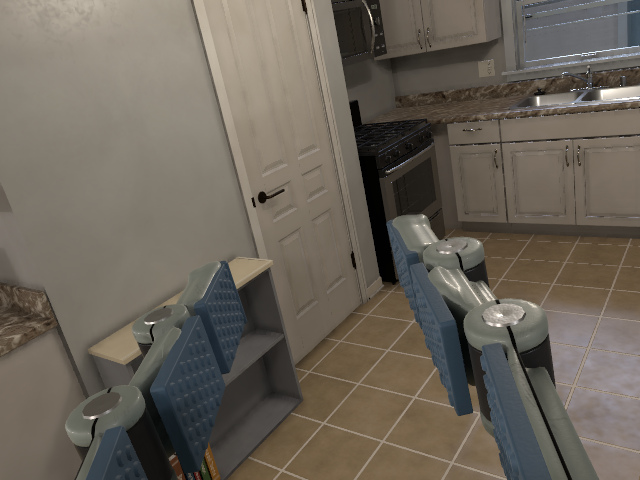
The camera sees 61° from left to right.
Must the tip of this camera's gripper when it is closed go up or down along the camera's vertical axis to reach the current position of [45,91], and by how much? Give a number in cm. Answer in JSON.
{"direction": "up", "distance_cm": 51.0}

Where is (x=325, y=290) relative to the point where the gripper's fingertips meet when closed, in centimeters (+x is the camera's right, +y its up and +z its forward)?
(3.3, -27.2, 298.0)

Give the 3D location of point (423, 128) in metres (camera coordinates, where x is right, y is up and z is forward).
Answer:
(0.707, 0.761, 3.742)

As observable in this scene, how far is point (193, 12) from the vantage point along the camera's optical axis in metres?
2.29

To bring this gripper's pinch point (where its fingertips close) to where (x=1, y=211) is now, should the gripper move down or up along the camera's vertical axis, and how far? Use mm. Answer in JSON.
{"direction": "up", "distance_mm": 112}

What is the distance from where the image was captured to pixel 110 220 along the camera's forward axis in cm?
202.9

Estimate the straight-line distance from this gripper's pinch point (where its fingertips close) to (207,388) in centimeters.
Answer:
4.4

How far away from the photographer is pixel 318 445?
235.8 cm

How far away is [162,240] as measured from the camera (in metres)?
2.22

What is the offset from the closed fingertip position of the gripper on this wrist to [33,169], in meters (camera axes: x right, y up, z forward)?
(-0.937, 0.249, 1.626)

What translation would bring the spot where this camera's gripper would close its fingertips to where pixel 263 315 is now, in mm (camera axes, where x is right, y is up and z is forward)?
(-263, -335, 2394)

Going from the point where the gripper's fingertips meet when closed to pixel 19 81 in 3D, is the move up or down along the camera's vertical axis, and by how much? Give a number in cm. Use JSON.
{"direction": "up", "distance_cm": 52.3}

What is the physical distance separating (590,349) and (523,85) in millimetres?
2254

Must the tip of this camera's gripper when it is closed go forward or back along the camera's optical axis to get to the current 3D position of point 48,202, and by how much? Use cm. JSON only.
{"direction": "forward", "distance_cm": 167.1}

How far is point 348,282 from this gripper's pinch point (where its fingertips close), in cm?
318.3

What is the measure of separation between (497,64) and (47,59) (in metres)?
3.33

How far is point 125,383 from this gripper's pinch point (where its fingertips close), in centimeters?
193.9

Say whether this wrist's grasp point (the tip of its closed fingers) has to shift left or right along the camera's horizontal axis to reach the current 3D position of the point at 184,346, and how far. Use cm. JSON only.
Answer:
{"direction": "left", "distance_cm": 3.1}

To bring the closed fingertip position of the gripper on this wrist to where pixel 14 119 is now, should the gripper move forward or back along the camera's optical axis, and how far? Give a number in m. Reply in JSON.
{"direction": "forward", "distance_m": 1.571}

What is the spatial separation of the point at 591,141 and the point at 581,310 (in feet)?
3.77
